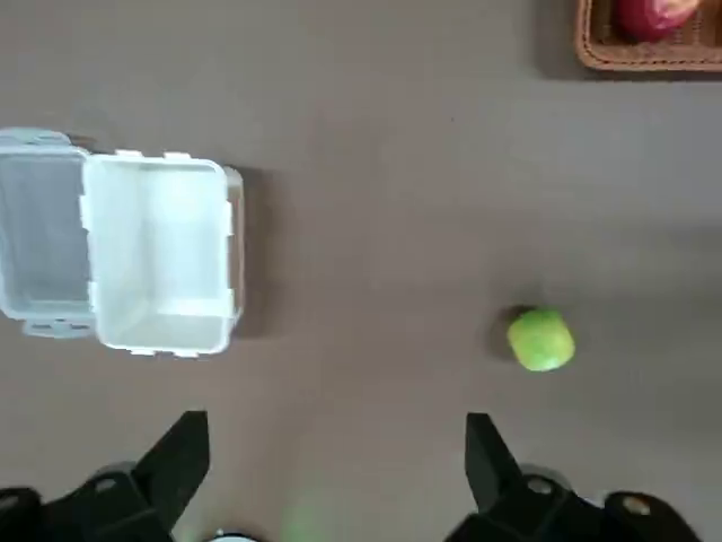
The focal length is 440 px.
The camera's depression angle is 77°.
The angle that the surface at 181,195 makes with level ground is 2°.
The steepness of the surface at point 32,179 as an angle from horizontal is 2°.
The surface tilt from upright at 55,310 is 32°.
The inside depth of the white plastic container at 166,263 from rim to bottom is 4 in.
